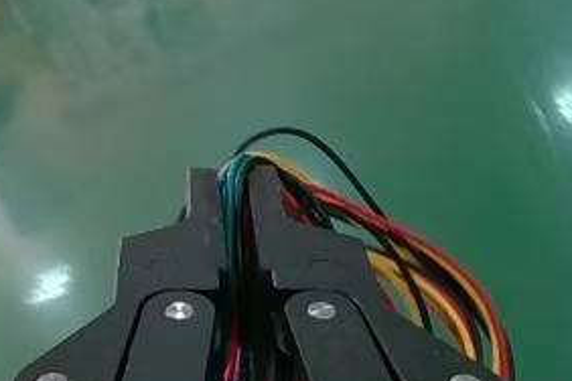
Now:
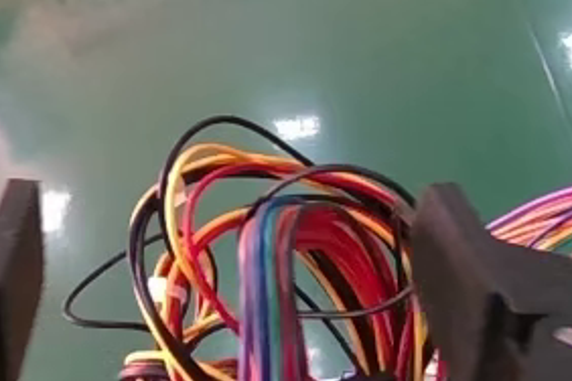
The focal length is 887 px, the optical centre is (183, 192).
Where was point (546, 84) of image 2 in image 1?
[546, 144]
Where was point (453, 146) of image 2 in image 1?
[459, 207]
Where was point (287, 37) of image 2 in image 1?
[288, 105]
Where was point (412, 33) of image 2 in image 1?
[411, 96]
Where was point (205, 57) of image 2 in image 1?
[209, 128]
